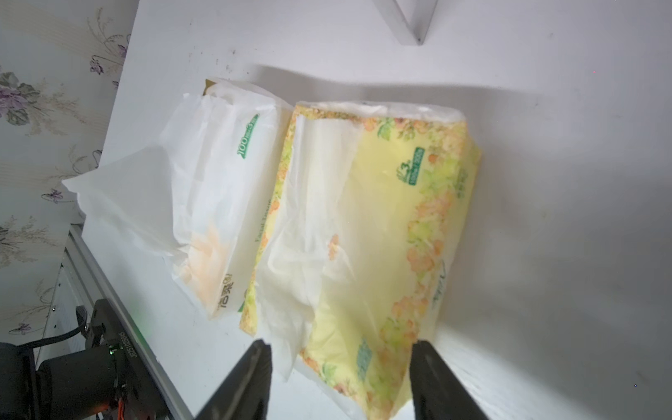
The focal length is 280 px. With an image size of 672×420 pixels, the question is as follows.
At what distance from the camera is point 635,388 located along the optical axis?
4.20 inches

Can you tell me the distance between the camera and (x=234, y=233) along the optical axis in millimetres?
174

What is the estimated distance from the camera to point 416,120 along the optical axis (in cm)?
11.5

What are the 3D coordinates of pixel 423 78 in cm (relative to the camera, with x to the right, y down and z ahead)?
(5.1, -7.1, 15.9)

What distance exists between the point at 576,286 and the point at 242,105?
194 millimetres

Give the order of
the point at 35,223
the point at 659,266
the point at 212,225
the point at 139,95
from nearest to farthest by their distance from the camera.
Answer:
the point at 659,266 → the point at 212,225 → the point at 139,95 → the point at 35,223

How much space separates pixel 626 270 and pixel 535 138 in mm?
60

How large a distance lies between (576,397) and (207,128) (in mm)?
235

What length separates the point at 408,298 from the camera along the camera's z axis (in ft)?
0.351

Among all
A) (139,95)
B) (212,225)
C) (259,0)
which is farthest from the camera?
(139,95)

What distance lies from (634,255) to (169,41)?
18.24 inches

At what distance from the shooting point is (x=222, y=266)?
0.180 metres

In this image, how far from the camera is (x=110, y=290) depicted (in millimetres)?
381

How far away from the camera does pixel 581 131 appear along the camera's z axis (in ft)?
0.390

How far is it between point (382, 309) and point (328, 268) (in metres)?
0.028

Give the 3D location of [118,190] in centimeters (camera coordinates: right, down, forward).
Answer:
(-15.6, -1.3, 19.8)

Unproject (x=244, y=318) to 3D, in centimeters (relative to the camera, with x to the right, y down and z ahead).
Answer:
(-5.1, 5.5, 15.6)

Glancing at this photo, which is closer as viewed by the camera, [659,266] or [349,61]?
[659,266]

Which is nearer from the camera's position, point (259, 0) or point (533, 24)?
point (533, 24)

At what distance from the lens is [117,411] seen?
0.306 m

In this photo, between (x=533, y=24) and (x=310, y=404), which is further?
(x=310, y=404)

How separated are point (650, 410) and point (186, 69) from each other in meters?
0.420

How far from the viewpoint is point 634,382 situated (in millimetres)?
107
